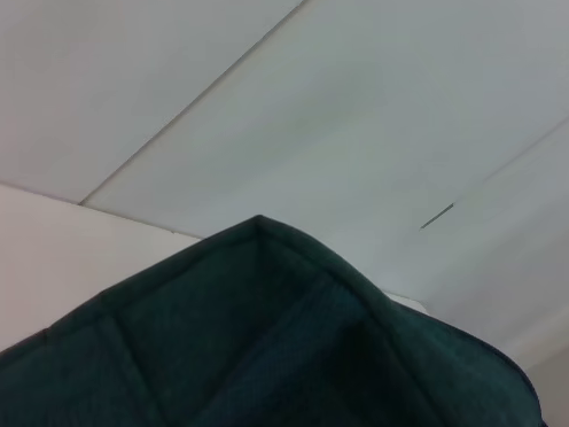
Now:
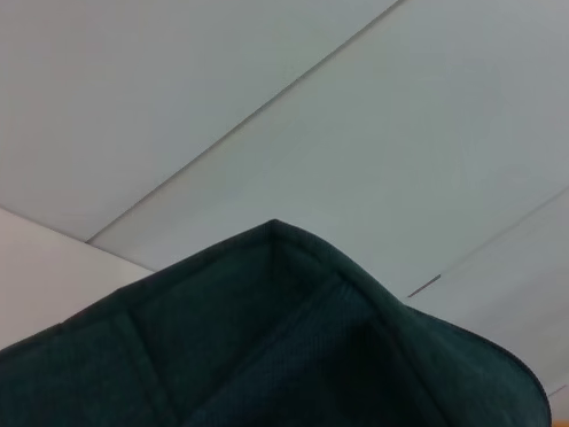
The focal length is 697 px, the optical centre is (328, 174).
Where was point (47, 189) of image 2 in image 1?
[31, 158]
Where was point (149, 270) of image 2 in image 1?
[150, 225]
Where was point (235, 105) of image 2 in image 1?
[215, 57]
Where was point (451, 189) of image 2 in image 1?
[456, 122]
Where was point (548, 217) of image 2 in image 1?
[562, 140]
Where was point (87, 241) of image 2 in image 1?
[81, 203]
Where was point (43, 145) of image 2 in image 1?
[17, 115]
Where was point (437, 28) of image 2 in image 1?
out of view
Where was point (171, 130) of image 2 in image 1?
[151, 89]
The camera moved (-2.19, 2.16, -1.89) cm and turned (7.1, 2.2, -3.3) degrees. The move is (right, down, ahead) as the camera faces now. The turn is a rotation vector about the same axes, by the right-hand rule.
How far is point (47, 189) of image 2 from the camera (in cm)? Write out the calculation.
Same point in image 1: (31, 158)
Lens distortion: small
Without the rotation = (31, 158) rotated by (-7.1, -2.2, 3.3) degrees = (-3, 227)
Shift in x = -3 − 47 = -50 px
Pixels from centre = -3 − 328 = -331 px
Depth = (focal length × move right − pixels from centre × move ahead) / shift = (697 × (-2.19) − (-331) × (-1.89)) / (-50) = (-1526.43 − 625.59) / (-50) = -2152.02 / (-50) = 43.0 cm
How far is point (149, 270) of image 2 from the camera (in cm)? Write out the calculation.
Same point in image 1: (150, 225)
Lens distortion: small
Without the rotation = (150, 225) rotated by (-7.1, -2.2, 3.3) degrees = (113, 303)
Shift in x = 113 − 149 = -36 px
Pixels from centre = 113 − 328 = -215 px
Depth = (focal length × move right − pixels from centre × move ahead) / shift = (697 × (-2.19) − (-215) × (-1.89)) / (-36) = (-1526.43 − 406.35) / (-36) = -1932.78 / (-36) = 53.7 cm
